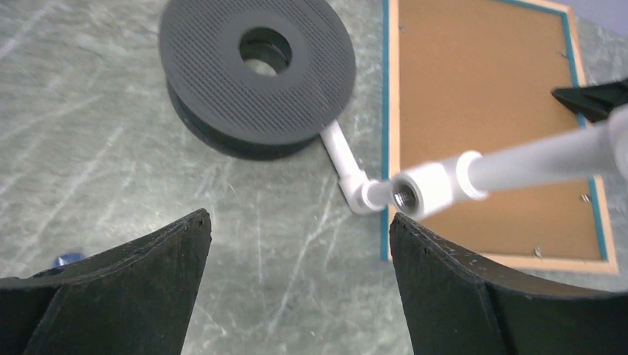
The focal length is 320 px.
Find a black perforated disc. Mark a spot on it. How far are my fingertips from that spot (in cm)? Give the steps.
Where the fingertips would meet: at (299, 217), depth ≈ 14.9 cm
Black perforated disc: at (258, 115), depth ≈ 30.5 cm
Ahead = object depth - fingertip depth = 30.5 - 14.9 = 15.6 cm
Right of the fingertips ≈ -4.6 cm
Down from the fingertips ≈ -7.9 cm
Total distance = sqrt(ahead^2 + right^2 + down^2) = sqrt(15.6^2 + (-4.6)^2 + (-7.9)^2) = 18.1 cm
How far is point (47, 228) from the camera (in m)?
0.288
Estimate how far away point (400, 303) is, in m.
0.385
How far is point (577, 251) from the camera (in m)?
0.432
